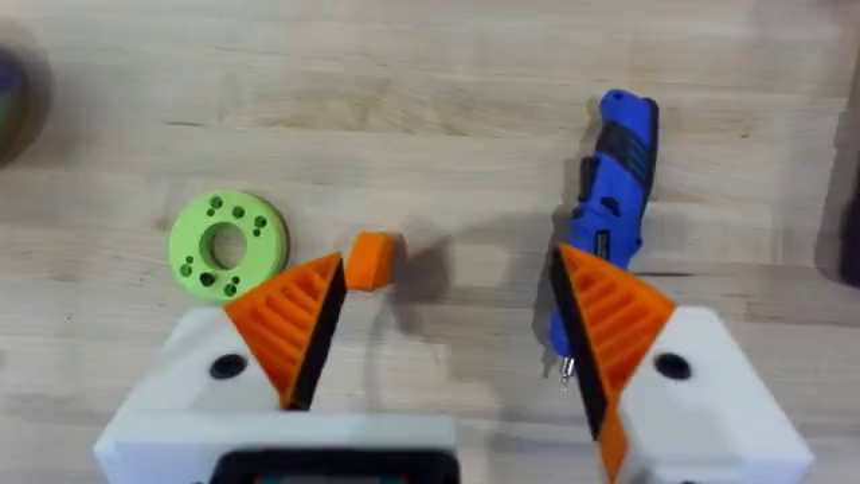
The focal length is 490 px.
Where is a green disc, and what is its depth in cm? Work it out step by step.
Position in the image: (217, 283)
Endpoints: (175, 272), (277, 212)
Size in pixels = √((277 - 175)² + (272 - 212)²) = 118 px
Actual size ≈ 9.1 cm
Depth = focal length × actual size / size in pixels = 490 × 9.1 / 118 = 37.8 cm
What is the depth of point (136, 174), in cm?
40.8
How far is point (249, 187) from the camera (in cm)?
40.5
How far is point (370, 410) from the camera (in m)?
0.394
